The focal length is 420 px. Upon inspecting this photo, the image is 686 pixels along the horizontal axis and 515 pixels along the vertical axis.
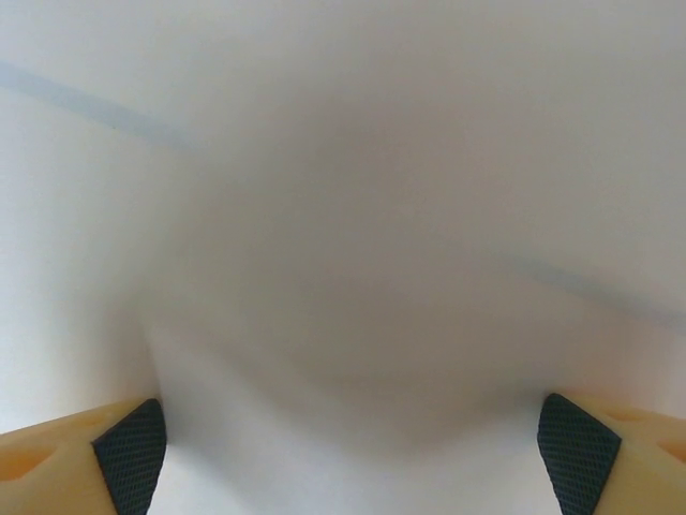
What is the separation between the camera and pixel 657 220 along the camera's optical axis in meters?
0.08

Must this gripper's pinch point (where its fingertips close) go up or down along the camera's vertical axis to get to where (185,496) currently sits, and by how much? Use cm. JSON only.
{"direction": "down", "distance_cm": 2.2}

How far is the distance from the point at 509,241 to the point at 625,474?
42mm

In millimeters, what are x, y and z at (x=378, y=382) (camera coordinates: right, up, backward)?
(8, -26, -91)

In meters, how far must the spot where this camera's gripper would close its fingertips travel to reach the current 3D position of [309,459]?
0.02

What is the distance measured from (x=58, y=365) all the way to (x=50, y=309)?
13mm

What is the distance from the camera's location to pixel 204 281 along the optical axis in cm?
8.6

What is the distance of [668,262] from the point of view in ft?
0.27

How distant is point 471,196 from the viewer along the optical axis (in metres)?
0.08

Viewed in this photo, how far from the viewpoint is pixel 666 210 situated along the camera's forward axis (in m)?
0.08

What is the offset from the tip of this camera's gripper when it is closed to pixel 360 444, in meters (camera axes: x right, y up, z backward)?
(0.002, -0.007, -0.003)

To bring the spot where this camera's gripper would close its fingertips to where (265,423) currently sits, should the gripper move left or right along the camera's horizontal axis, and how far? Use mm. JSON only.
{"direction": "left", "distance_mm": 19}

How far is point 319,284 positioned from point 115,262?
0.136 feet

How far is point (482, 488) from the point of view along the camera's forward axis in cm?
9.9

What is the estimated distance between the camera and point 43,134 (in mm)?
78

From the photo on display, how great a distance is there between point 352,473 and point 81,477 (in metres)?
0.06

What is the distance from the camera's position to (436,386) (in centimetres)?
9.1

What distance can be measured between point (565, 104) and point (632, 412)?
5.8cm

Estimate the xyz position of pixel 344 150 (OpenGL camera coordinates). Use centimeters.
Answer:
(0.0, 2.0, -7.8)

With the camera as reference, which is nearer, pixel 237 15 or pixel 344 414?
pixel 237 15

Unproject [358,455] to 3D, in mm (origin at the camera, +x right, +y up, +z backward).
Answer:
(4, -44, -97)

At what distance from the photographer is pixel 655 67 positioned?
0.07 meters

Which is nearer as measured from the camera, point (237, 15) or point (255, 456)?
point (237, 15)

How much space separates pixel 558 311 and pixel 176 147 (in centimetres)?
8.2

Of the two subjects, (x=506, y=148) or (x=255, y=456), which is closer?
(x=506, y=148)
